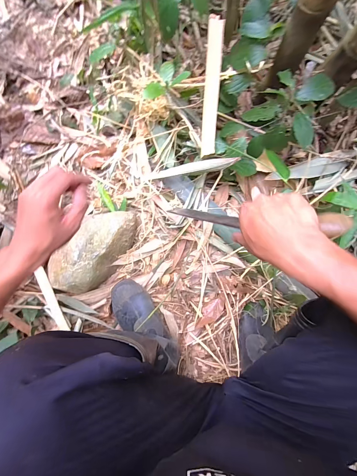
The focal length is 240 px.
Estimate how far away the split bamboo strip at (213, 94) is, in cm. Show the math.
Edge pixels: (217, 16), (208, 156)
True size ≈ 31.8 cm
Size in the image = √((217 − 208)² + (156 − 16)²) = 140 px
Depth = focal length × true size ÷ size in the image = 240 × 31.8 ÷ 140 = 54.5 cm
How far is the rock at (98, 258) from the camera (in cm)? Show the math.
Edge pixels: (129, 211), (58, 290)
True size ≈ 25.9 cm
Size in the image = √((129 − 58)² + (290 − 211)²) = 106 px
Depth = focal length × true size ÷ size in the image = 240 × 25.9 ÷ 106 = 58.6 cm
